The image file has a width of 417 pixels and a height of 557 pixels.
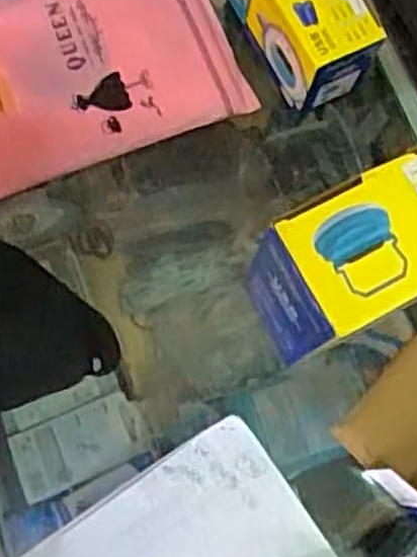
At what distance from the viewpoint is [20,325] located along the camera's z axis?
0.514m

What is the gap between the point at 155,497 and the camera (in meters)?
0.669

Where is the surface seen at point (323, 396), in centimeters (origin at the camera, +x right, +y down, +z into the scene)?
(12.3, 12.3, 87.2)

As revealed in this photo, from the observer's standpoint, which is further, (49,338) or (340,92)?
(340,92)

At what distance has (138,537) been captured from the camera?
0.666 meters

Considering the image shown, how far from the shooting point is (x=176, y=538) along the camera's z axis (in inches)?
26.38

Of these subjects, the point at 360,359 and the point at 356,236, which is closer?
the point at 356,236

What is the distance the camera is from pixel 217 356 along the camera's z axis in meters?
0.867

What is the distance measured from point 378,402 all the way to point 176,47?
375 mm

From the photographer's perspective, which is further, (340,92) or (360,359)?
(360,359)

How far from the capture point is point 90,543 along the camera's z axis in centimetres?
66.0

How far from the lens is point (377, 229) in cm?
52.7

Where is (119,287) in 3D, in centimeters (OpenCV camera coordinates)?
(-10.1, 0.8, 91.7)

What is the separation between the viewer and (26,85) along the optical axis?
2.367 feet

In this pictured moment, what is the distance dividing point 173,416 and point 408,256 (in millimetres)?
413

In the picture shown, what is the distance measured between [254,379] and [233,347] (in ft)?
0.132

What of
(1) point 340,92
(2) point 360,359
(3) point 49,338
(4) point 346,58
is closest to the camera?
(3) point 49,338

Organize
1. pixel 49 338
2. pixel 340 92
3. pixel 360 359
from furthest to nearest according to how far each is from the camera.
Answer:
1. pixel 360 359
2. pixel 340 92
3. pixel 49 338

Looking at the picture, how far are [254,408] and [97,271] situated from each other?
0.827 ft

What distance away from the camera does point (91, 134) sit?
0.719 metres

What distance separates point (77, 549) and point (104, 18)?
0.474 m

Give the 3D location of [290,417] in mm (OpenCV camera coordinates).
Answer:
(88, 146, 877)

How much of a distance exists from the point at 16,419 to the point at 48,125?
27.6 centimetres
